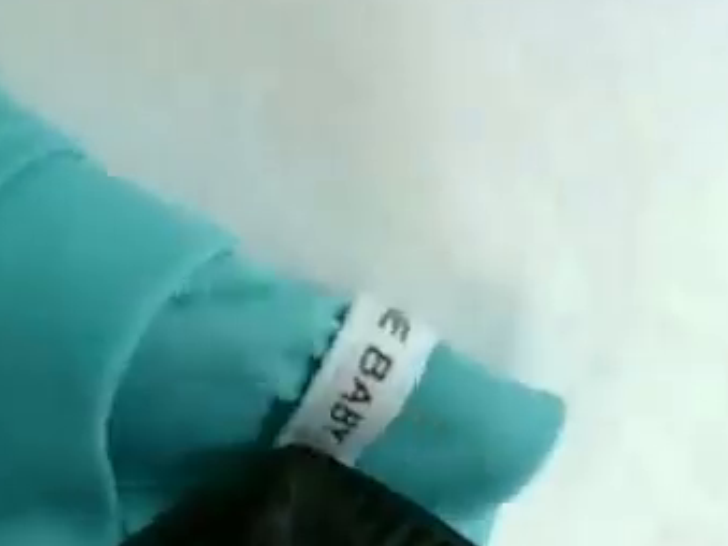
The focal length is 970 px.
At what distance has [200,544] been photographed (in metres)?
0.10

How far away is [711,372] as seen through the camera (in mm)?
132

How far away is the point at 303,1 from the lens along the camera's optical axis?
0.12 meters

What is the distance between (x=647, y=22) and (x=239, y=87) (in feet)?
0.17

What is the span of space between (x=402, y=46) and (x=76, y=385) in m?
0.06

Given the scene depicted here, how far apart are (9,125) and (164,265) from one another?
0.02 meters

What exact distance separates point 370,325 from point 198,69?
1.49 inches

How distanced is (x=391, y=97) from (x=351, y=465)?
1.83 inches

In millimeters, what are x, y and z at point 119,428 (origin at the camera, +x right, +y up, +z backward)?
(-29, -19, -115)

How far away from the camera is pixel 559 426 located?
0.404 feet

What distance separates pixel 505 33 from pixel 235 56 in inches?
1.33

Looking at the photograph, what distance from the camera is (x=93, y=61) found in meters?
0.12

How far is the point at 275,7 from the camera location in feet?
0.40

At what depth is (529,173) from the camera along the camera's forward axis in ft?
0.41

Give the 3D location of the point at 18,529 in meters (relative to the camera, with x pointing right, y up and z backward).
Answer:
(-0.042, -0.031, -0.116)

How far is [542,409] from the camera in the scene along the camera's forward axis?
122 mm

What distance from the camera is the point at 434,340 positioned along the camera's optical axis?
0.389ft

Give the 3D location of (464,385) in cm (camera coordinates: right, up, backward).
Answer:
(1.3, -1.4, -11.9)
